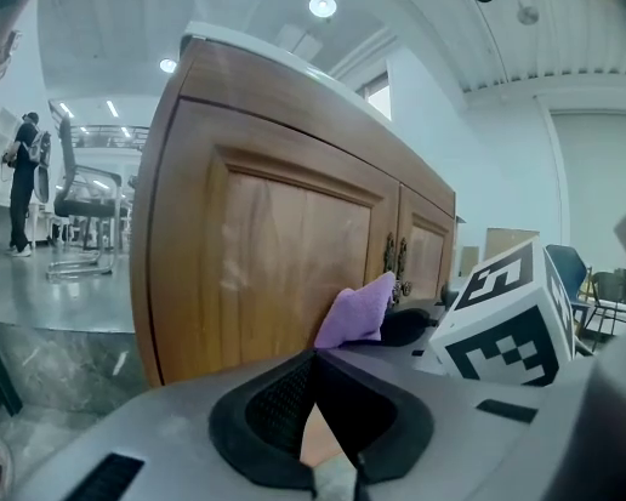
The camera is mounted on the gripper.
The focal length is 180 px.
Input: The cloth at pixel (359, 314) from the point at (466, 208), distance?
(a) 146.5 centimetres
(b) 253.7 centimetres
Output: (b)
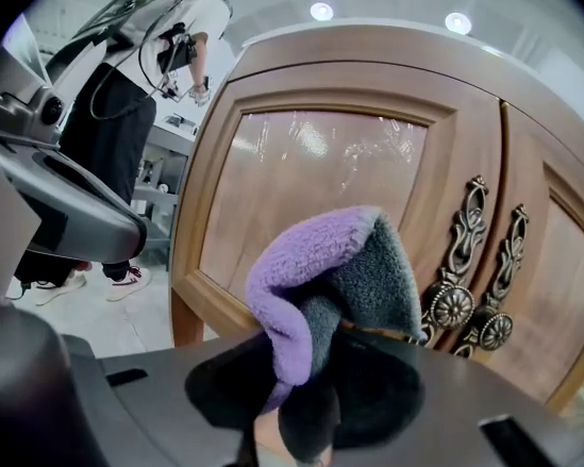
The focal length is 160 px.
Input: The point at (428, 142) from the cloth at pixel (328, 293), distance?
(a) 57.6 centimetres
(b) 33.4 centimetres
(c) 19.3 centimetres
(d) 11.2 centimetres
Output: (d)
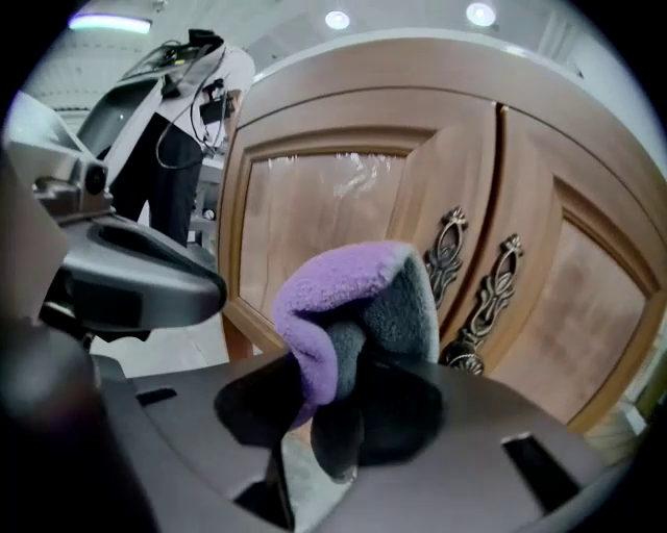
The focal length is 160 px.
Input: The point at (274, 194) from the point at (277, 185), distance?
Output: 0.9 centimetres
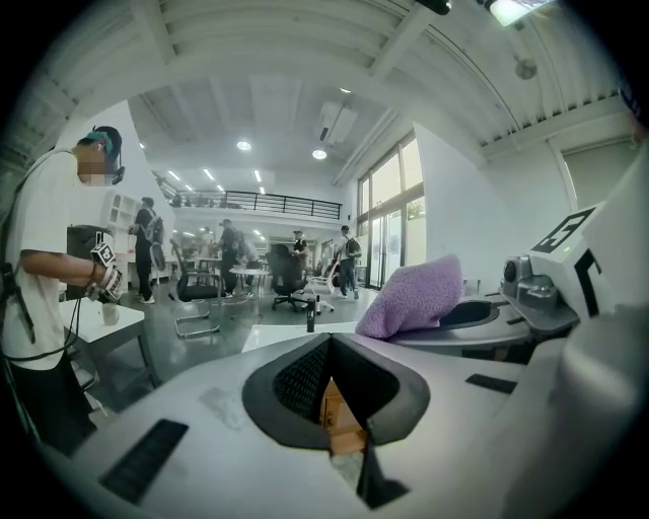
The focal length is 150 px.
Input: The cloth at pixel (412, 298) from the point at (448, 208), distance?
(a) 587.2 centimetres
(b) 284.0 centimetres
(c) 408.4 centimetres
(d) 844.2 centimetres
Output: (b)
